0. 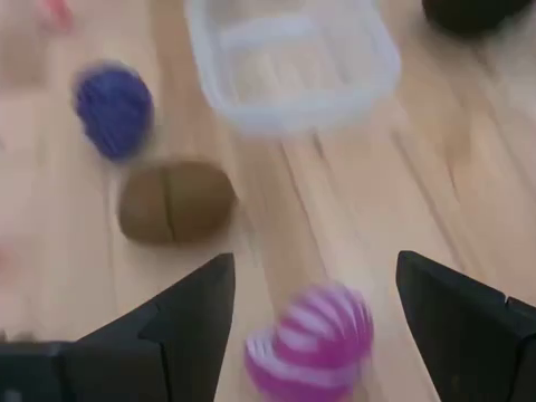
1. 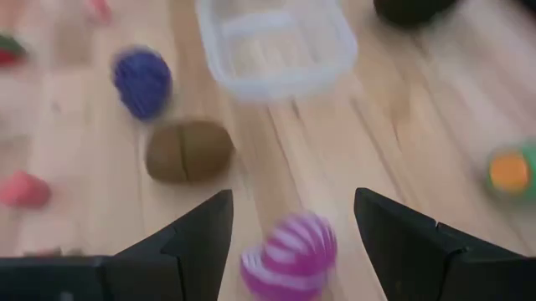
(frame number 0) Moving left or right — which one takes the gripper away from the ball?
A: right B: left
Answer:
A
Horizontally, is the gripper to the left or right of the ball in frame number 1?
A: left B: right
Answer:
B
